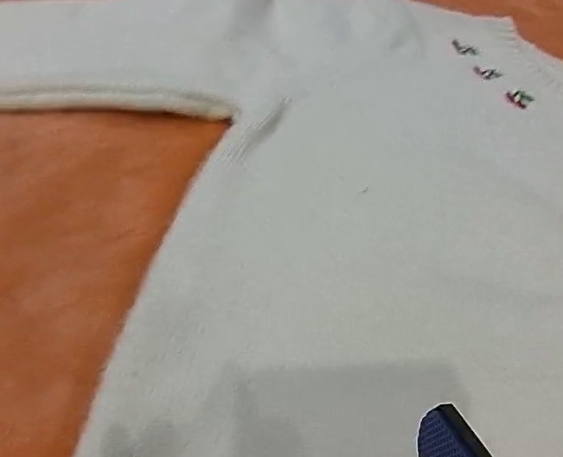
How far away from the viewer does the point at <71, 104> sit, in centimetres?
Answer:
30 cm.
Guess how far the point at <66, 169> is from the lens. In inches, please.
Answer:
11 in.
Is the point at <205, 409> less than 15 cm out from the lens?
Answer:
Nope.
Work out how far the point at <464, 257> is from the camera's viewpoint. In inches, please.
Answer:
11 in.
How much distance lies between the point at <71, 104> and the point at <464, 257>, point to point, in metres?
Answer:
0.24 m.
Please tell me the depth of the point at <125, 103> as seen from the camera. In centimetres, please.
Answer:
31 cm.
